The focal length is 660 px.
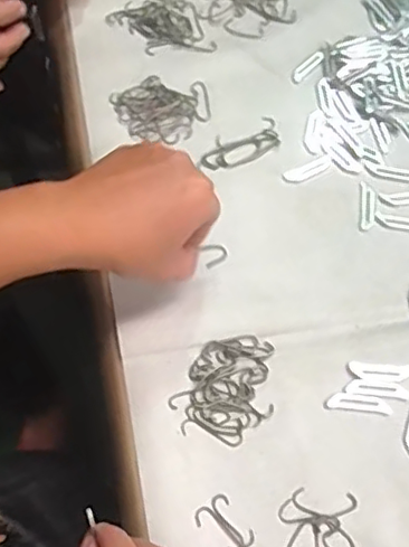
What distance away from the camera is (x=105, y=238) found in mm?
381

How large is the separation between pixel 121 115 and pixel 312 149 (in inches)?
6.13

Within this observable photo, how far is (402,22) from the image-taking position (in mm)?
584

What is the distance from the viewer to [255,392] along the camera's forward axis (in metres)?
0.43

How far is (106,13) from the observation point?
1.954ft

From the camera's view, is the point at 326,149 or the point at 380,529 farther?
the point at 326,149

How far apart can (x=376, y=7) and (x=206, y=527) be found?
457 millimetres

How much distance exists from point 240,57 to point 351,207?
0.565 feet

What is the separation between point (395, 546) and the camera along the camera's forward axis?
38.9cm

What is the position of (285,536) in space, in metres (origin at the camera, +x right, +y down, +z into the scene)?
(0.050, 0.160, 0.392)

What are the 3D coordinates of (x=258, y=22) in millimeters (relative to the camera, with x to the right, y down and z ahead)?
(47, -215, 597)

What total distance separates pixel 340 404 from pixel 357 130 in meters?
0.23

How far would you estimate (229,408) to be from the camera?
43.0cm

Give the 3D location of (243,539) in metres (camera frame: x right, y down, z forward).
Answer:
(0.024, 0.162, 0.391)

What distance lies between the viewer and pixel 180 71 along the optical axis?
0.57m

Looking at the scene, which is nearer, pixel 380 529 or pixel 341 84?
pixel 380 529

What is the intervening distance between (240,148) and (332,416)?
22.6 cm

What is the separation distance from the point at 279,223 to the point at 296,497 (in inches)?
7.96

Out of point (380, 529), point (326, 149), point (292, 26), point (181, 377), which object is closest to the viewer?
point (380, 529)

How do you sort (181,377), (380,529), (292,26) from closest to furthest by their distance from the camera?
(380,529), (181,377), (292,26)

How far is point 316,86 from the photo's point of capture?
56.2cm

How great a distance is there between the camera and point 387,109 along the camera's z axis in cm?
54.6

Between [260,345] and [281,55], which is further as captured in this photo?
[281,55]
